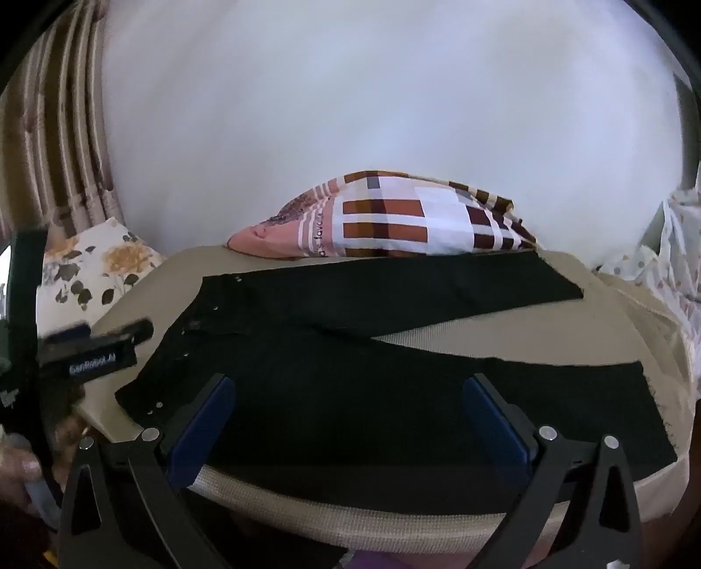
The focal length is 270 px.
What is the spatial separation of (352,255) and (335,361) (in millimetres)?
308

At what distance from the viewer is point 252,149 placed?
69.4 centimetres

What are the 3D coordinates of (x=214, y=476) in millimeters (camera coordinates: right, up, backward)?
(-148, -194, -220)

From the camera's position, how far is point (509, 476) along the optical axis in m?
0.063

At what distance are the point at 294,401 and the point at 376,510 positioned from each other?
0.508ft

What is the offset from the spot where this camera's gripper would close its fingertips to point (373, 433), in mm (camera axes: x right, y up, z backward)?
(23, -107, -132)

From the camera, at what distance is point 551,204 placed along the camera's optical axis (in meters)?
0.610

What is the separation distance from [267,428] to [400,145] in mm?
701

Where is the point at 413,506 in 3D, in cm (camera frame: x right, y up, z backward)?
(5.8, -19.0, -18.9)

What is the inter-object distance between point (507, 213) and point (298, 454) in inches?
28.17

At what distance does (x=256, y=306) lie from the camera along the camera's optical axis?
46.7 cm

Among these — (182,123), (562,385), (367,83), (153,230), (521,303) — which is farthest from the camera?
(153,230)

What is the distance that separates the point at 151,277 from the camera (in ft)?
2.190

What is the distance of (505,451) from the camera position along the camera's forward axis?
2.75 inches

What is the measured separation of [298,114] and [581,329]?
835 mm

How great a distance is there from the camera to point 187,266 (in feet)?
2.293

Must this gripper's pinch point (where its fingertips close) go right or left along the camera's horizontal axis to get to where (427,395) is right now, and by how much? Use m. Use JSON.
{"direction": "right", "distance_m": 0.090}

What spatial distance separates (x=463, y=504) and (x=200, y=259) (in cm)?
84.1

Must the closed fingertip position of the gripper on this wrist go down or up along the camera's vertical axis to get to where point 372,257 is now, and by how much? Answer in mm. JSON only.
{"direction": "up", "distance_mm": 126}

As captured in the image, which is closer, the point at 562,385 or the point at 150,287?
the point at 562,385

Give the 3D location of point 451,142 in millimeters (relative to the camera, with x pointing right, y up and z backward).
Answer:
(269, 414, -600)

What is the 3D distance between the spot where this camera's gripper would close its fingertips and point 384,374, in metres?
0.208

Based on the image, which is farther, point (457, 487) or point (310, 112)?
point (310, 112)

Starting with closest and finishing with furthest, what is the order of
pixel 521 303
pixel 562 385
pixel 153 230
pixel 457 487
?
pixel 457 487 < pixel 562 385 < pixel 521 303 < pixel 153 230

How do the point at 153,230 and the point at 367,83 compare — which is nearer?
the point at 367,83

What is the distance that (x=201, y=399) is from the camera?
0.088 metres

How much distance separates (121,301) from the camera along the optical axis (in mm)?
559
